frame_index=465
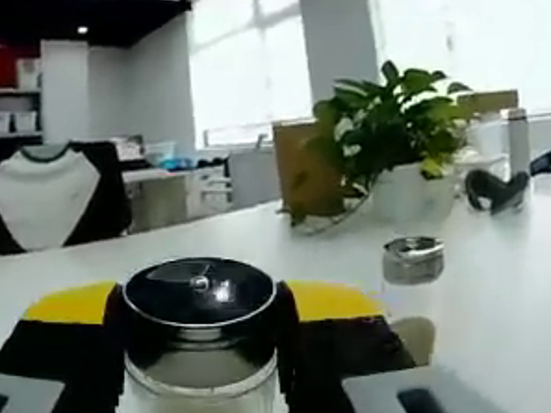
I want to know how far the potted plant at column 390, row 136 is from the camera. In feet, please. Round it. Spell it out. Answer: three feet
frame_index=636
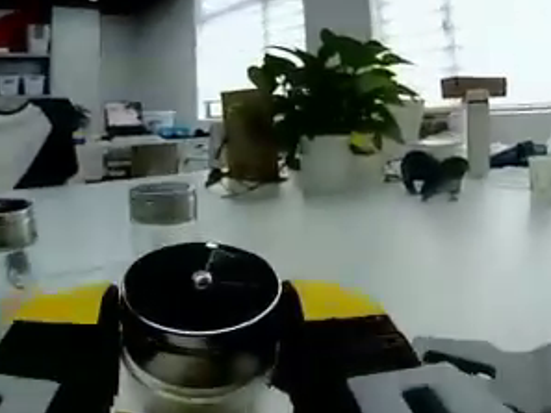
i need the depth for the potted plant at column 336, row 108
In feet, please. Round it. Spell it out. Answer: three feet
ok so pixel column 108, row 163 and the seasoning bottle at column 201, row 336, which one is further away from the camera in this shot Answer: pixel column 108, row 163
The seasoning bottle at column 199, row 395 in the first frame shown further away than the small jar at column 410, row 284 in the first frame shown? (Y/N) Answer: N
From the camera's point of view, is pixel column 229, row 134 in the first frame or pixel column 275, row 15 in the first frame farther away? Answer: pixel column 229, row 134 in the first frame
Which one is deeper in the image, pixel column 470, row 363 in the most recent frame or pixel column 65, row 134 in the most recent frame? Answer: pixel column 65, row 134 in the most recent frame
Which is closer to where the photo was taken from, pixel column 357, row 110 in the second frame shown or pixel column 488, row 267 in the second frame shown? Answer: pixel column 488, row 267 in the second frame shown
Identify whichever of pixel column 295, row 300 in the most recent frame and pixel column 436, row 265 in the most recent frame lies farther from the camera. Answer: pixel column 436, row 265 in the most recent frame
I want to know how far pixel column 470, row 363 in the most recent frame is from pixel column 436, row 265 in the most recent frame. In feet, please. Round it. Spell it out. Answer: one foot
